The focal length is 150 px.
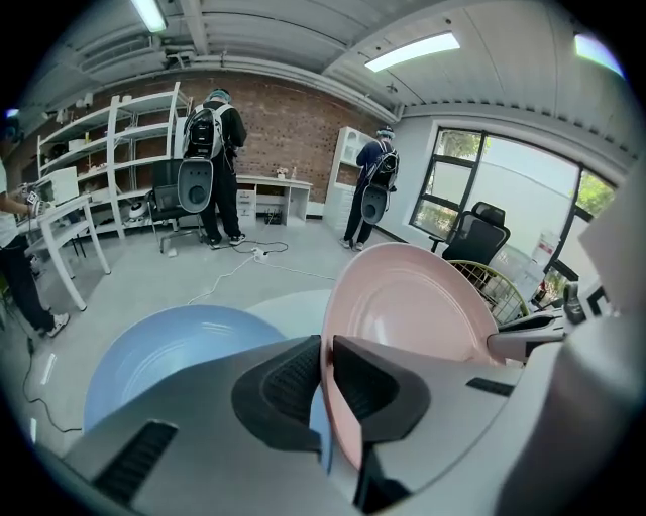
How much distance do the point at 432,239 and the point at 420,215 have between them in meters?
1.988

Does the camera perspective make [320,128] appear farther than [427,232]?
No

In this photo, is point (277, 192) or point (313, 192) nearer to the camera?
point (277, 192)

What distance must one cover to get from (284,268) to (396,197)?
2748 mm

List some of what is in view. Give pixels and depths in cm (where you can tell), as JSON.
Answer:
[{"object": "black office chair", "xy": [474, 237]}, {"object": "white bench", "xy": [267, 195], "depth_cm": 239.0}]

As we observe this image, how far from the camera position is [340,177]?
2.739 metres

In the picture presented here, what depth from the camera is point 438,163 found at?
7.247 feet

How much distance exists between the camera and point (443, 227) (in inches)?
93.64

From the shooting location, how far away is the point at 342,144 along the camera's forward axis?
231.8 cm

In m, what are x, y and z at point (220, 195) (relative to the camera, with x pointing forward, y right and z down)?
(1.206, -0.985, -0.623)

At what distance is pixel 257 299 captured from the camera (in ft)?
3.365

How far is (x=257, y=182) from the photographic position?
1.926m

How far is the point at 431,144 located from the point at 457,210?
1.336 metres

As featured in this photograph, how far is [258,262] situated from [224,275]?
0.354 m

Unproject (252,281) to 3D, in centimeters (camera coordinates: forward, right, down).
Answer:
(117.7, -59.5, 17.0)

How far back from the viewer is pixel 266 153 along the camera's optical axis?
212.6cm

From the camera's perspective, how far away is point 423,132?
2.054 meters

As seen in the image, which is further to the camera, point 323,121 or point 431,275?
point 323,121
